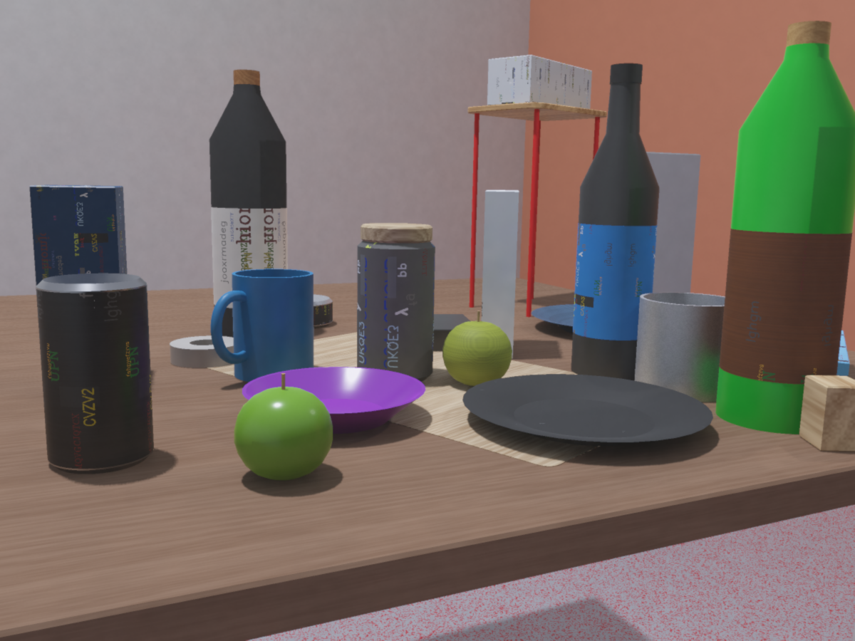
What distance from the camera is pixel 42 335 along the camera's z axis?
19.31 inches

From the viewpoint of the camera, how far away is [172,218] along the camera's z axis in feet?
11.659

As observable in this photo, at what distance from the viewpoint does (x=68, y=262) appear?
2.151ft

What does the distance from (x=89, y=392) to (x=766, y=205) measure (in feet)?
1.626

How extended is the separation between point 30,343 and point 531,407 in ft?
1.927

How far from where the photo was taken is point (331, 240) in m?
4.136

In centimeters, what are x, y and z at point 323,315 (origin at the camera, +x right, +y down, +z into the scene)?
(-13.4, -0.7, 101.6)

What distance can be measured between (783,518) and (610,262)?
11.93 inches

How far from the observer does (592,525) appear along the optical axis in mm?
449

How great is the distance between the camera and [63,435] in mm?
493

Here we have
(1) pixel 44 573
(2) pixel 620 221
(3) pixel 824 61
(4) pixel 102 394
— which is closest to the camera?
(1) pixel 44 573

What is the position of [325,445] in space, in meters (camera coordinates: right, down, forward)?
(-0.063, 0.078, 0.487)

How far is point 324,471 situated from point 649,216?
414 mm

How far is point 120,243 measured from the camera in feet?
2.249

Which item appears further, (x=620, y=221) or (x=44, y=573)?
(x=620, y=221)

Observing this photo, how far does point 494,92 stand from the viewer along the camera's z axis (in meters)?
1.118

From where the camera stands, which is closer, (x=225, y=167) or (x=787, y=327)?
(x=787, y=327)
